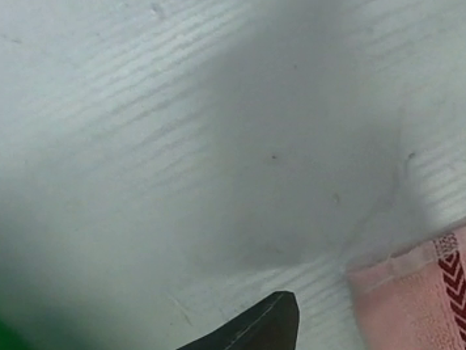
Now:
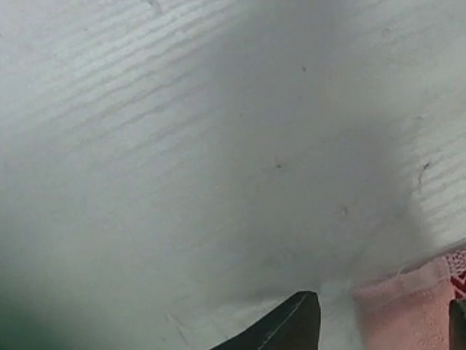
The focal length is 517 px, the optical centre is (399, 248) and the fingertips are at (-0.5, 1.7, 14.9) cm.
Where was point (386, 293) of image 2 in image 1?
[378, 276]
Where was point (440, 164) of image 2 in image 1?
[425, 153]
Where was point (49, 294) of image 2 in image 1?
[61, 281]
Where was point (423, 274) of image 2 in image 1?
[412, 258]
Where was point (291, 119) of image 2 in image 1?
[284, 114]
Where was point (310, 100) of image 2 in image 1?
[302, 95]
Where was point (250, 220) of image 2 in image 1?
[248, 209]
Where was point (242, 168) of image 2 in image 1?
[240, 160]
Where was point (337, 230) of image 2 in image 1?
[330, 217]
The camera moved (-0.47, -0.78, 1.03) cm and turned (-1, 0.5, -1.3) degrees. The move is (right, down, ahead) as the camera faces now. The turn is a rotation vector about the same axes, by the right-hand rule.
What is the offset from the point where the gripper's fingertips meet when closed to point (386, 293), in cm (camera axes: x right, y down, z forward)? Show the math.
Match in image 1: (378, 276)
Lens distortion: small
Corrected for the turn = (378, 276) rotated by (1, -0.5, 1.3) degrees = (373, 266)
Shift in y = 266 − 293 = -27 px
Pixels from centre = 266 − 248 = 18 px
Depth = (focal length × move down − pixels from centre × move ahead) ÷ shift = (517 × (-0.78) − 18 × 1.03) ÷ (-27) = (-403.26 − 18.54) ÷ (-27) = -421.8 ÷ (-27) = 15.6 cm
Right of the camera = (x − centre x) × depth ÷ focal length = (386 − 399) × 15.6 ÷ 517 = -0.4 cm
Down from the camera = (y − centre y) × depth ÷ focal length = (293 − 248) × 15.6 ÷ 517 = 1.4 cm
From the fingertips = (right, down, depth) − fingertips = (-0.4, 1.4, 15.6) − (-0.5, 1.7, 14.9) = (0.1, -0.3, 0.7) cm
Would closing now pinch that exact spot? maybe
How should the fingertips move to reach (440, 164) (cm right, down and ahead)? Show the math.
Match in image 1: (425, 153)
Lens distortion: small
Corrected for the turn = (425, 153) rotated by (1, -0.5, 1.3) degrees = (423, 144)
Shift in y = 144 − 164 = -20 px
Pixels from centre = 144 − 248 = -104 px
Depth = (focal length × move down − pixels from centre × move ahead) ÷ shift = (517 × (-0.78) − (-104) × 1.03) ÷ (-20) = (-403.26 − (-107.12)) ÷ (-20) = -296.14 ÷ (-20) = 14.8 cm
Right of the camera = (x − centre x) × depth ÷ focal length = (440 − 399) × 14.8 ÷ 517 = 1.2 cm
Down from the camera = (y − centre y) × depth ÷ focal length = (164 − 248) × 14.8 ÷ 517 = -2.4 cm
From the fingertips = (right, down, depth) − fingertips = (1.2, -2.4, 14.8) − (-0.5, 1.7, 14.9) = (1.7, -4.1, -0.1) cm
Would closing now pinch that exact spot? no
